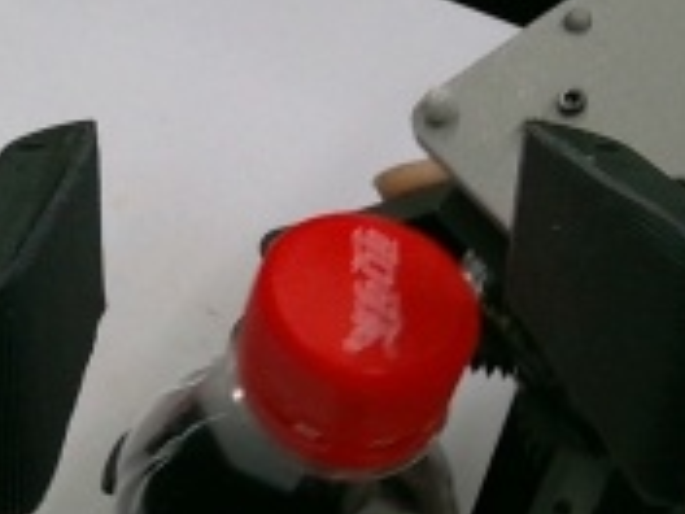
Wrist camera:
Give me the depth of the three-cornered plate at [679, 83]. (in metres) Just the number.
0.135
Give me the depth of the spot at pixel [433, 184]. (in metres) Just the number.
0.195
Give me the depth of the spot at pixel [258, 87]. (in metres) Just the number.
0.438
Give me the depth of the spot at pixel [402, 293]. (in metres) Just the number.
0.120
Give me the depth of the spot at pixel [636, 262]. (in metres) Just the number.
0.086
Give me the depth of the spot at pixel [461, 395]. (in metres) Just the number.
0.350
